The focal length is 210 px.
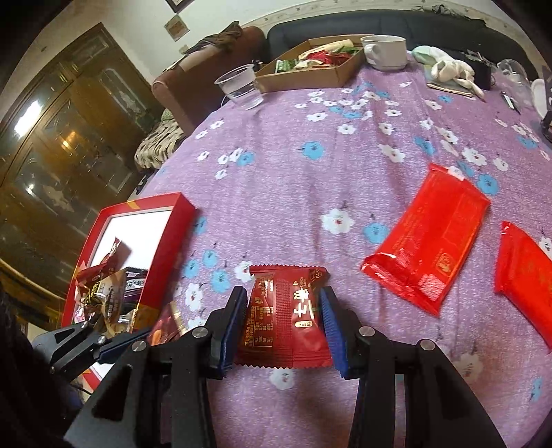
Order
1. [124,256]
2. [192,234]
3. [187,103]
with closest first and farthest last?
[192,234] < [124,256] < [187,103]

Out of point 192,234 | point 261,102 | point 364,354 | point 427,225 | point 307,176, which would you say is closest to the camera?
point 364,354

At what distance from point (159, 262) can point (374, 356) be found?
0.197 metres

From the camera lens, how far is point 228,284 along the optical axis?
0.169 m

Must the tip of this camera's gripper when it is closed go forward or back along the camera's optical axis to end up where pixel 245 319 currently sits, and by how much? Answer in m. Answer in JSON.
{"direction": "back", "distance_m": 0.026}

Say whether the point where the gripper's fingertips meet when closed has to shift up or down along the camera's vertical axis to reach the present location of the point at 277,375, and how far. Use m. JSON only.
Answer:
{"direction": "down", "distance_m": 0.056}

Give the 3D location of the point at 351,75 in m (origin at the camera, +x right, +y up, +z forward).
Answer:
(0.117, 0.273, 0.267)

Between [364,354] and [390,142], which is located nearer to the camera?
[364,354]

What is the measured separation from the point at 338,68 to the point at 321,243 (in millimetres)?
284

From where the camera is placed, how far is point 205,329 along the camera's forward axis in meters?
0.077

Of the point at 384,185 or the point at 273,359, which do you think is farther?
the point at 384,185

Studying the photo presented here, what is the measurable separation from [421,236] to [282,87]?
1.166 feet

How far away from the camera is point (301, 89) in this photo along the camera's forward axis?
1.001ft

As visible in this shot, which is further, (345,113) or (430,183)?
(345,113)

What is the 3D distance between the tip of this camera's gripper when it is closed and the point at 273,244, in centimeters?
5.2

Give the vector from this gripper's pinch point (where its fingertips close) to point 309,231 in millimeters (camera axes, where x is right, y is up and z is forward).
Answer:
(21, 41, 35)

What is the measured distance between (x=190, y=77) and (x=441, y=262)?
1404 mm

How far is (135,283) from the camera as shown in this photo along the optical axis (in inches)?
7.06

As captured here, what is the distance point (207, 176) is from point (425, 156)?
0.838 feet

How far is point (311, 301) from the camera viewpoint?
106 mm

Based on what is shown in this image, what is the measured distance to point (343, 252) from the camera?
146 millimetres

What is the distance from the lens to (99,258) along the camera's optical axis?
269mm

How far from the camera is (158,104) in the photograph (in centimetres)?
234.8

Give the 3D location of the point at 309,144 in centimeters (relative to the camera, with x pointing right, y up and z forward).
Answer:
(3.0, 10.1, 21.4)

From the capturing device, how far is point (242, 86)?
0.295m

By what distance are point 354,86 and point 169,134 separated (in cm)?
198.9

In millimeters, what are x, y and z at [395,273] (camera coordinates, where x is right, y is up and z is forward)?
(71, -22, 118)
